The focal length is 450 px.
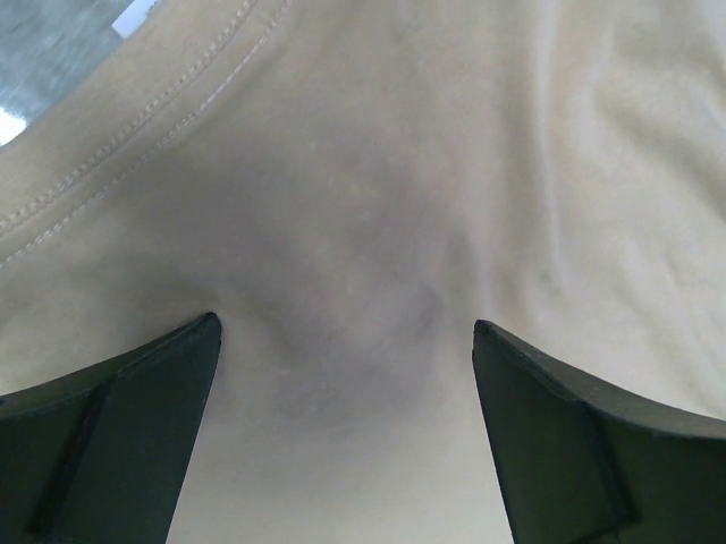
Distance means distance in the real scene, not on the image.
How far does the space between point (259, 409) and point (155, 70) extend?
0.122 metres

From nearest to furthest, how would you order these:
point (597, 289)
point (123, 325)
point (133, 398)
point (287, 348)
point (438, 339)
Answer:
point (133, 398)
point (123, 325)
point (287, 348)
point (438, 339)
point (597, 289)

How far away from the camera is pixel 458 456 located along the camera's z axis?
225 mm

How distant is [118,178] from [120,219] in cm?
1.2

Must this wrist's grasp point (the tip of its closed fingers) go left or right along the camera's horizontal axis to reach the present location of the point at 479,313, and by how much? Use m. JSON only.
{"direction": "right", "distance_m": 0.057}

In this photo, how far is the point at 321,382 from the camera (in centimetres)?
17.8

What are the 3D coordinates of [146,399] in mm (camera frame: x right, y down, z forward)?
(-49, 29, 101)

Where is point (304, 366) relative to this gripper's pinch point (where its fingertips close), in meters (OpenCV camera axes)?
(-0.016, 0.018, 0.023)

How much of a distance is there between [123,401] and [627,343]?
0.787ft

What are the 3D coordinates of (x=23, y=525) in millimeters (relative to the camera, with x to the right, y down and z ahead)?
(-53, 39, 69)

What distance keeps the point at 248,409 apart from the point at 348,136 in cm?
10.8

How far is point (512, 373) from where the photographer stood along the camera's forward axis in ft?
0.358

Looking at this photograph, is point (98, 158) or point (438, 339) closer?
point (98, 158)

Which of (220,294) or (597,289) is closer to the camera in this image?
(220,294)

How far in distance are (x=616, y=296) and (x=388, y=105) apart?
153 mm

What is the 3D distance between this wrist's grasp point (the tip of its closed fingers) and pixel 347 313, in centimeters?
2.0

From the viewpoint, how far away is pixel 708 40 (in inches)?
6.83

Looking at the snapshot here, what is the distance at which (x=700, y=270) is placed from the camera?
0.756 feet

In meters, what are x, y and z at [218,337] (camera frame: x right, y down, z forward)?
(-0.048, 0.021, 0.150)

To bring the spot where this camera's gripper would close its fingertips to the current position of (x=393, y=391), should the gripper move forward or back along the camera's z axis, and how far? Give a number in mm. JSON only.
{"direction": "forward", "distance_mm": 43}

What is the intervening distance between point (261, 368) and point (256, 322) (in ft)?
0.066

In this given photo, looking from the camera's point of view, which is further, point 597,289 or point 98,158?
point 597,289

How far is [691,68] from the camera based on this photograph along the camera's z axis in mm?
177

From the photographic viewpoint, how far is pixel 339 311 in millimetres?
167

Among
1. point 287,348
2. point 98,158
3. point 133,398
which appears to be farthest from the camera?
point 287,348

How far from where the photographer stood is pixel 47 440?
2.75 inches

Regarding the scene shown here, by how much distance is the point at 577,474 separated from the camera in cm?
7.6
